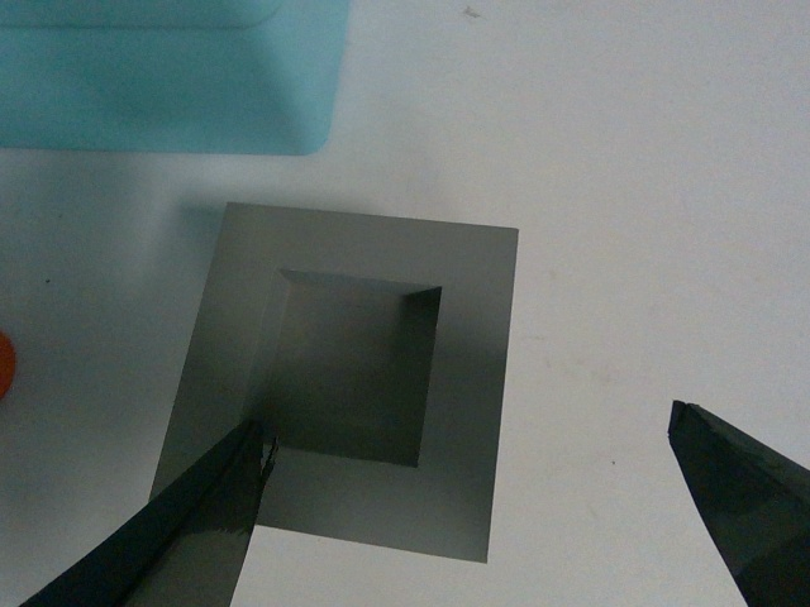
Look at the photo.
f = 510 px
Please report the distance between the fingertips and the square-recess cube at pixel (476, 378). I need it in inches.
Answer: 1.3
